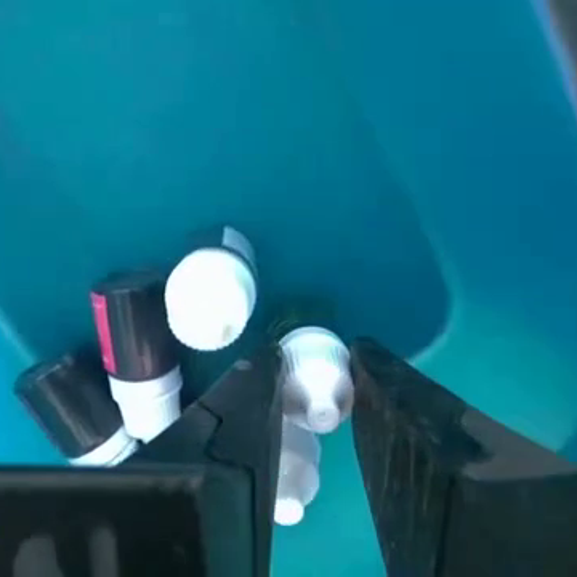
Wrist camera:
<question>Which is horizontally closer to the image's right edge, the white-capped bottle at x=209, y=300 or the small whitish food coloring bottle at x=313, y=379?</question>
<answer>the small whitish food coloring bottle</answer>
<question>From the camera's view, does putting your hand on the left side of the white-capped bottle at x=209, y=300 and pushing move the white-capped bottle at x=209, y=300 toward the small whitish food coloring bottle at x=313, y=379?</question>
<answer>yes</answer>
